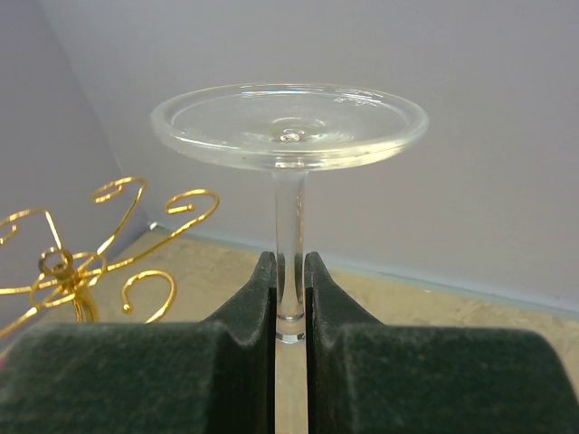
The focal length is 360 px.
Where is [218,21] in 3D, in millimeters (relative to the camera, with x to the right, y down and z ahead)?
(-116, -301, 528)

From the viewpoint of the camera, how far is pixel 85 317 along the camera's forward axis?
0.278 metres

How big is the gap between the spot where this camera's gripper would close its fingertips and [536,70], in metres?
0.401

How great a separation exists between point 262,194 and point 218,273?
188 mm

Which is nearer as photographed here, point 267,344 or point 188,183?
point 267,344

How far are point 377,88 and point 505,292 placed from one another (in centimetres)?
38.2

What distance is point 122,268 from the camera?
31.59 inches

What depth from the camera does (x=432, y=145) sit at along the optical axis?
0.488m

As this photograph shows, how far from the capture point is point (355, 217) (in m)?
0.627

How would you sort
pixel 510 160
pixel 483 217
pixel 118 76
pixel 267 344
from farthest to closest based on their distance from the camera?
1. pixel 118 76
2. pixel 483 217
3. pixel 510 160
4. pixel 267 344

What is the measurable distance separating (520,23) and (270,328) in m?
0.438

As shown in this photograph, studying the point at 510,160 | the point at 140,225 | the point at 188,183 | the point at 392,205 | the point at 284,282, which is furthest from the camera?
the point at 140,225

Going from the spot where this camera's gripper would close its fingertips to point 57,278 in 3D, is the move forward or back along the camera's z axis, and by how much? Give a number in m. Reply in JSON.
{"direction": "forward", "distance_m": 0.111}

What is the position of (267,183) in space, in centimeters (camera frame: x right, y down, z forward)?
(-5.4, -7.4, 67.8)

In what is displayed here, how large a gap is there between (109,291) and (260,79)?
0.538 metres

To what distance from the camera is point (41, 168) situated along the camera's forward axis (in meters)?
0.719

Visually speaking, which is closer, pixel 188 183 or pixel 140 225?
pixel 188 183

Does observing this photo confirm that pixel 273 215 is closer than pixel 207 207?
Yes

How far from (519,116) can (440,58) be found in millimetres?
117

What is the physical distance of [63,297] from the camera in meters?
0.258

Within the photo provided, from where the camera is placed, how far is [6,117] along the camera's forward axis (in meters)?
0.659

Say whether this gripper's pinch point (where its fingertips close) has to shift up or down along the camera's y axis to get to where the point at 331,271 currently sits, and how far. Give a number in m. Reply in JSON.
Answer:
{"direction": "down", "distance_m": 0.079}

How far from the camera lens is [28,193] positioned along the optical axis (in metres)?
0.705

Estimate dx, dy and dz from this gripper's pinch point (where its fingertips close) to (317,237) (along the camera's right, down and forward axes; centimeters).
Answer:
(4.5, 1.5, 55.0)

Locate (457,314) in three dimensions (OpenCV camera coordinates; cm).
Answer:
(25.2, 14.4, 55.0)

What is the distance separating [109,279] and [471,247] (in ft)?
2.396

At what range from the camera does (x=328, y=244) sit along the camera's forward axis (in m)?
0.696
